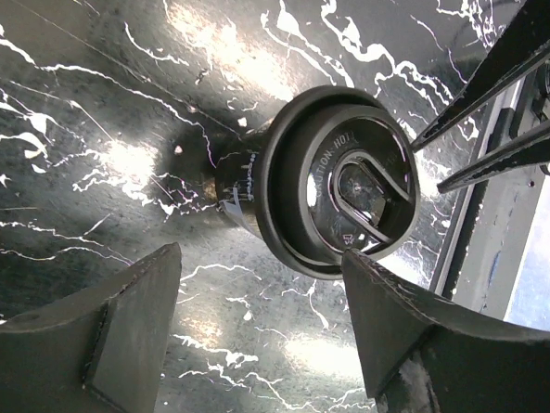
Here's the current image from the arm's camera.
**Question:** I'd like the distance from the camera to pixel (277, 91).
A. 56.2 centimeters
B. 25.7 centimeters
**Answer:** B. 25.7 centimeters

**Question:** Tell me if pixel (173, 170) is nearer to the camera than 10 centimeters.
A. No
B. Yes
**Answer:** A. No

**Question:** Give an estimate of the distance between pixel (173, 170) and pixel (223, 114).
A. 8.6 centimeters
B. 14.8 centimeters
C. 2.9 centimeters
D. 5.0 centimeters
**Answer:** D. 5.0 centimeters

